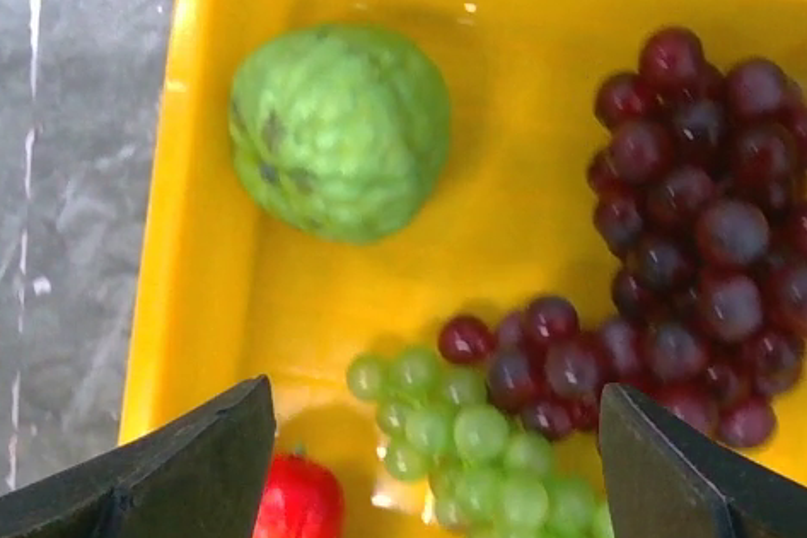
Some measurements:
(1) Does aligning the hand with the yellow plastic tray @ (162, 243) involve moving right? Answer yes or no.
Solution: No.
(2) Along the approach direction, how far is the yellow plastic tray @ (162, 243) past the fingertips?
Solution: 82 mm.
